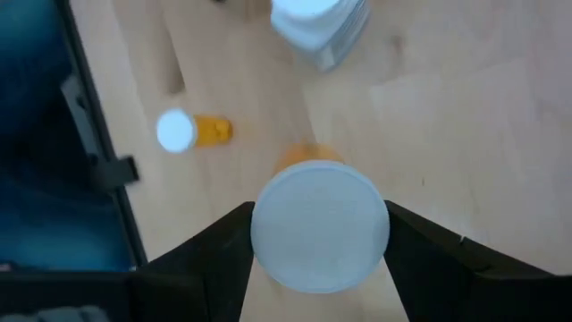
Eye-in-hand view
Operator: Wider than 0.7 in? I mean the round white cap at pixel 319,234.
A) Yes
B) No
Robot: A
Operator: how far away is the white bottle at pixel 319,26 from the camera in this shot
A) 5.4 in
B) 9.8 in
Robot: A
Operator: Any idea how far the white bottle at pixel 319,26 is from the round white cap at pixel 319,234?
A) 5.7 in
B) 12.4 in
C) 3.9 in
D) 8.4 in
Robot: C
